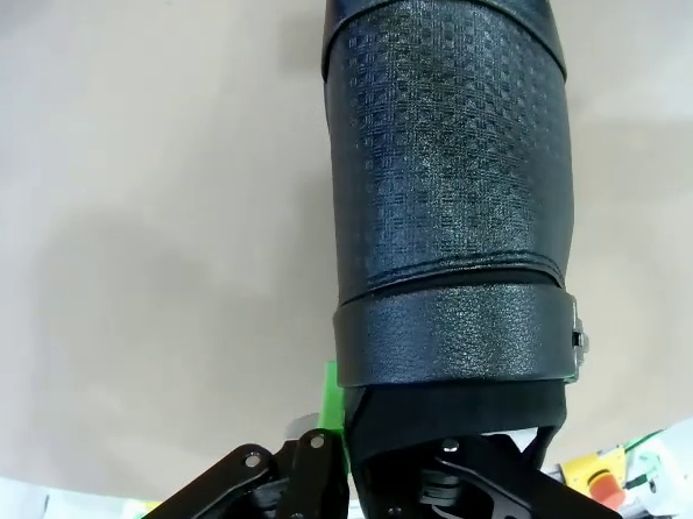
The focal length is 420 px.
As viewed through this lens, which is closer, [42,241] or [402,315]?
[402,315]

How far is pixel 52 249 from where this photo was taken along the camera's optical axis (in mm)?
173

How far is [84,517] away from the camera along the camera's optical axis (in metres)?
0.381

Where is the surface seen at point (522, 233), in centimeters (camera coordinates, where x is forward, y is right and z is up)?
(9.6, 4.2, 0.6)

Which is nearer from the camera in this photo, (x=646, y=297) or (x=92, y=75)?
(x=92, y=75)

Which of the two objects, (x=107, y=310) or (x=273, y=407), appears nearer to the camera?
(x=107, y=310)

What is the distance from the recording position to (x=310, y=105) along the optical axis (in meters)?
0.153

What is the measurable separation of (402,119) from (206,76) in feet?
0.292

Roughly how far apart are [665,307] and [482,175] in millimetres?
186

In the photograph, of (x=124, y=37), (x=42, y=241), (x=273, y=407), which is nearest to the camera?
(x=124, y=37)

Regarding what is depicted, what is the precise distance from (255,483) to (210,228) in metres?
0.111

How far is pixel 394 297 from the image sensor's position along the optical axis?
0.097 meters

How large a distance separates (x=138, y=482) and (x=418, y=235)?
273 mm

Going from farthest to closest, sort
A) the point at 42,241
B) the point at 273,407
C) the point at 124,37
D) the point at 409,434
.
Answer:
1. the point at 273,407
2. the point at 42,241
3. the point at 124,37
4. the point at 409,434

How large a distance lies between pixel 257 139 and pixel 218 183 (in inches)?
0.96

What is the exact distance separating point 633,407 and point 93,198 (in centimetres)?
33.5

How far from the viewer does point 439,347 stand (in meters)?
0.091

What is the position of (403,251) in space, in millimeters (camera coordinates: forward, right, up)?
(99, 13, 2)

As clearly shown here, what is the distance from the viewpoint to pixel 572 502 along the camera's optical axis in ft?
0.230

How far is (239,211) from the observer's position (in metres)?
0.169

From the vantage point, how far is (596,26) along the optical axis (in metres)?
0.137

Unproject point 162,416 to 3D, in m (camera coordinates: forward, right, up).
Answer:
(0.215, -0.106, -0.089)

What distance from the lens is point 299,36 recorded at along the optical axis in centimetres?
14.2
